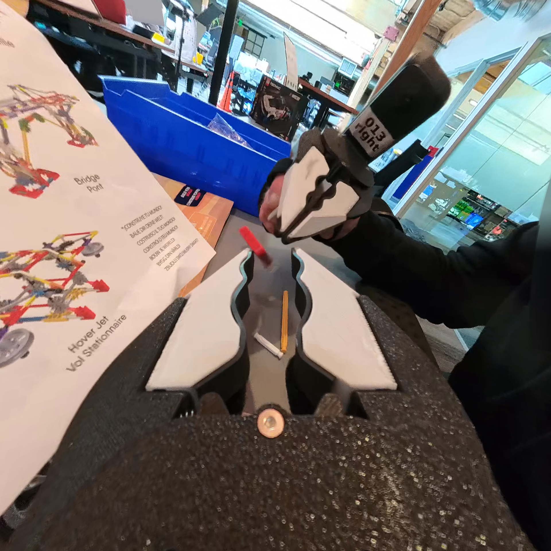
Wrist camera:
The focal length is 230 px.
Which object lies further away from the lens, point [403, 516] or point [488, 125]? Looks like point [488, 125].
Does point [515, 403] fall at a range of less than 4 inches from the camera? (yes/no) no
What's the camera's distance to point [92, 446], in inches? The depth is 2.0 inches.
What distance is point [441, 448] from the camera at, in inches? 2.0 inches from the camera.
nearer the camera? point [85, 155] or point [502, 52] It looks like point [85, 155] is nearer.
